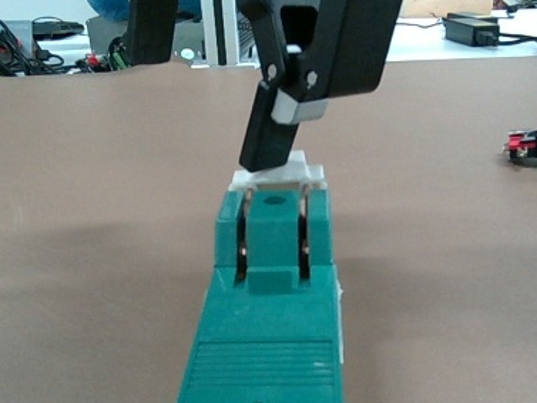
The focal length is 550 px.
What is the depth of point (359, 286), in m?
0.241
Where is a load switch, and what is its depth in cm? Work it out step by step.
Pixel: (262, 352)
Endpoints: (198, 322), (341, 316)
Size in the image = √((341 - 198)² + (322 - 316)²) = 143 px
Physical size ≈ 4.3 cm
Depth = focal length × physical size / size in the image = 550 × 4.3 / 143 = 16.5 cm
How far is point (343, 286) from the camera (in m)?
0.242
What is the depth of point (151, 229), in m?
0.299
